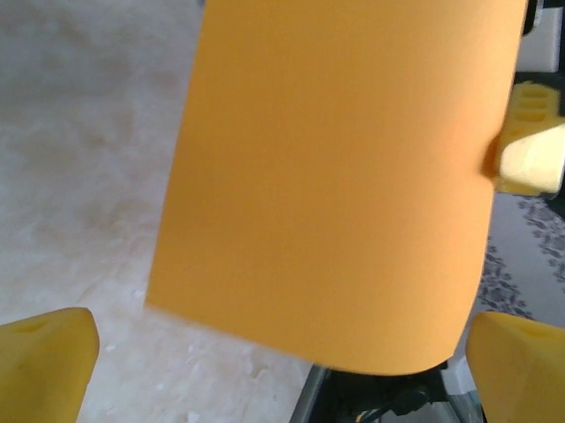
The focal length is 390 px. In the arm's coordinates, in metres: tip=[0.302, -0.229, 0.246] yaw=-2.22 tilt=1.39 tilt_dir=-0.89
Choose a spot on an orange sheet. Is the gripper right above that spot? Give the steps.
Orange sheet: at (326, 223)
Going straight down, the gripper lands: left of the picture
Gap right in the picture ≈ 0.020 m
Gap up in the picture ≈ 0.047 m
Picture right, in the arm's axes = (cos(yaw), sin(yaw)) = (cos(-2.22), sin(-2.22)) = (-0.605, -0.797)
Picture up, in the arm's axes = (-sin(yaw), cos(yaw)) = (0.797, -0.605)
Move = gap right * picture right + gap up * picture up = 0.020 * (-0.605, -0.797) + 0.047 * (0.797, -0.605) = (0.025, -0.044) m
New position = tip + move = (0.302, -0.229) + (0.025, -0.044) = (0.327, -0.273) m
Length of the move = sqrt(0.025^2 + (-0.044)^2) = 0.051 m
Lined up (within 0.02 m)? 0.051 >= 0.02, so no
